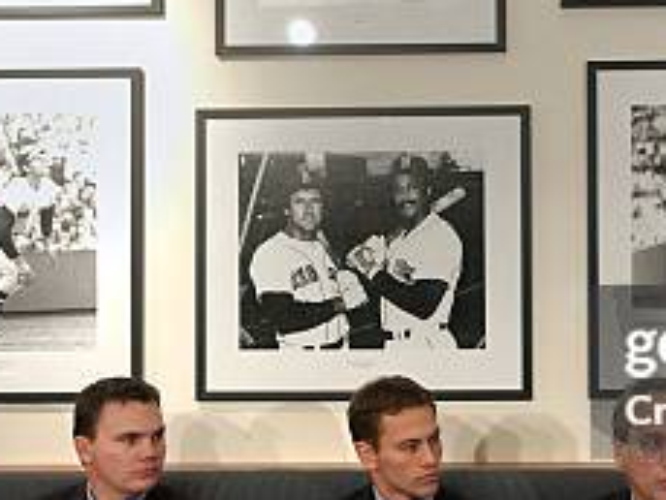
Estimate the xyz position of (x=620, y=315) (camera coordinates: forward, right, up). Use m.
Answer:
(4.59, 0.67, -0.15)

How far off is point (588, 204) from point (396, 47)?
1.92 feet

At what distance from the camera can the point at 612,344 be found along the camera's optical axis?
15.0ft

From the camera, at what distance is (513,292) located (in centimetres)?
461

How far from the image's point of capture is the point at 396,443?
164 inches

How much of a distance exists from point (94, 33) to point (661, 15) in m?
1.35

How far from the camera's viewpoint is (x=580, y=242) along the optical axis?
182 inches

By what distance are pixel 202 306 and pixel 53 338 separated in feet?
1.18

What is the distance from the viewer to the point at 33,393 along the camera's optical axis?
15.5 ft

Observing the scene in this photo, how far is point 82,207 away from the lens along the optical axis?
4.73 meters

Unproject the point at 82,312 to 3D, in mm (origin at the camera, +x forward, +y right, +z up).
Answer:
(4715, -590, -147)

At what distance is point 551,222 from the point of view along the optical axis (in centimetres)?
462

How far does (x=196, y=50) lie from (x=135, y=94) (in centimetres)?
18

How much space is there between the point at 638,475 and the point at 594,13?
1155mm

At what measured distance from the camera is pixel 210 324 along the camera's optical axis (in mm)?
4697

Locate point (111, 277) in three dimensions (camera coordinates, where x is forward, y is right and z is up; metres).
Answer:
(4.72, -0.52, -0.06)

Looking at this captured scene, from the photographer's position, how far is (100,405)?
13.9 ft

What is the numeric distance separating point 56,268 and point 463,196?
0.98m
